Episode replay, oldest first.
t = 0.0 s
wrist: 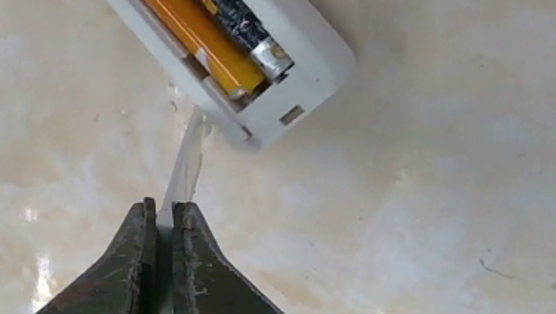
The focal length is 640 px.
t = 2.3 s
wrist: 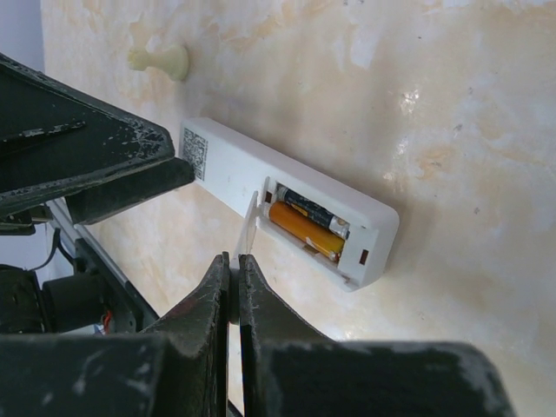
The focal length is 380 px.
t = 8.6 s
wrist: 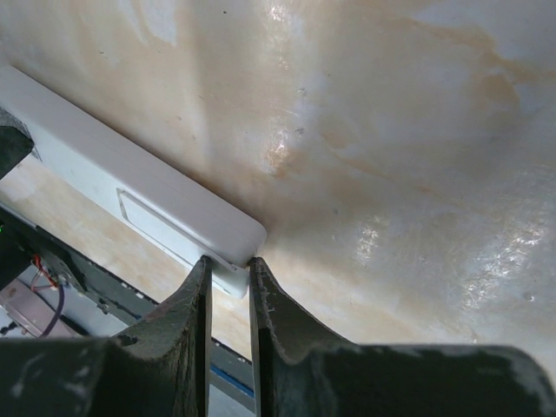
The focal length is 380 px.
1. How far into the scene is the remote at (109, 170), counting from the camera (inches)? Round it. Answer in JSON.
{"value_in": 6}
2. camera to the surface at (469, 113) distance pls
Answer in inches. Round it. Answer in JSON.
{"value_in": 3}
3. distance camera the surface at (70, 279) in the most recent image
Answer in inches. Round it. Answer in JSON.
{"value_in": 16}
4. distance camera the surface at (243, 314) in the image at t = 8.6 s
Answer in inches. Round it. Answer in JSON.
{"value_in": 9}
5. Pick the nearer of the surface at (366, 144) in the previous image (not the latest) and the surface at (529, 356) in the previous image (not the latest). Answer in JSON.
{"value": "surface at (529, 356) in the previous image (not the latest)"}
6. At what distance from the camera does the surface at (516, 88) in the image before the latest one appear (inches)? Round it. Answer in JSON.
{"value_in": 5}
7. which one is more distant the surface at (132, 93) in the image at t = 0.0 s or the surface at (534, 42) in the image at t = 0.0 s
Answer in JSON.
{"value": "surface at (132, 93) in the image at t = 0.0 s"}
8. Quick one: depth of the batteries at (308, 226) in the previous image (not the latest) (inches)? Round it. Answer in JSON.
{"value_in": 7}
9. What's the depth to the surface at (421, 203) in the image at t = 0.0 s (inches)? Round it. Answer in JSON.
{"value_in": 7}
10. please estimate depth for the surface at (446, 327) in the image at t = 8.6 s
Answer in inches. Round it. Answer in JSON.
{"value_in": 5}
